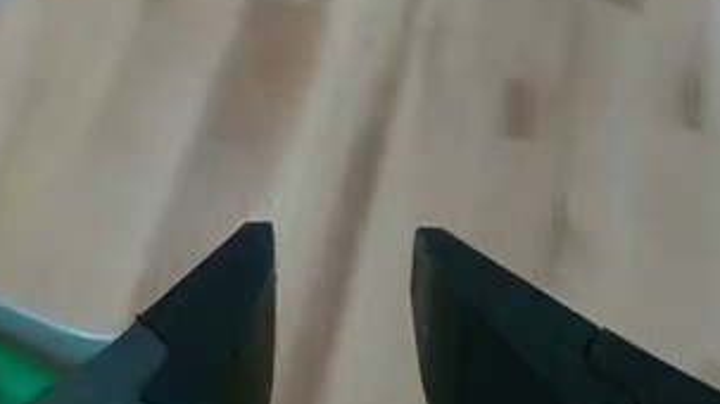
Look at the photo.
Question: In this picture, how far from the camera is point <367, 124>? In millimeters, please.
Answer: 370 millimeters

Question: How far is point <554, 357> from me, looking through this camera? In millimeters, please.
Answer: 73 millimeters

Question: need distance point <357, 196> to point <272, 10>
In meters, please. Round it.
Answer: 0.10 meters

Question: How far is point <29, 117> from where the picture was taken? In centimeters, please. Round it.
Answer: 31 centimeters

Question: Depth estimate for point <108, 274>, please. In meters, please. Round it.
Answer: 0.30 meters

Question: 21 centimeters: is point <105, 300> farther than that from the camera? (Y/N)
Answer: Y

